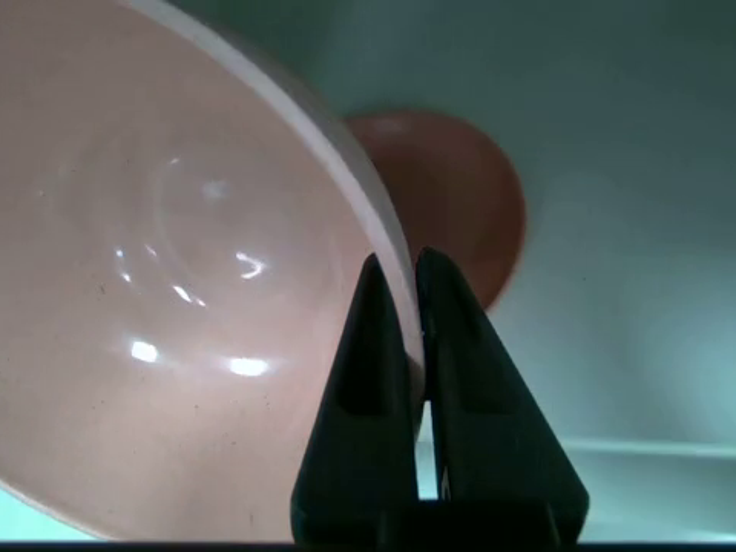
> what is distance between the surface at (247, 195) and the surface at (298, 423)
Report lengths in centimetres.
6.8 centimeters
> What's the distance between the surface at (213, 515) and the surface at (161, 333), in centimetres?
5.9 centimeters
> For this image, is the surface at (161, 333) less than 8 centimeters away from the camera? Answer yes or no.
no
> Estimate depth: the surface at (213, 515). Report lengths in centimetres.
14.3 centimeters
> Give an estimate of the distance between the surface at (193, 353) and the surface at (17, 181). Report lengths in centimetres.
7.1 centimeters
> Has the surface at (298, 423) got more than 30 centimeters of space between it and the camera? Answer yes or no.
no
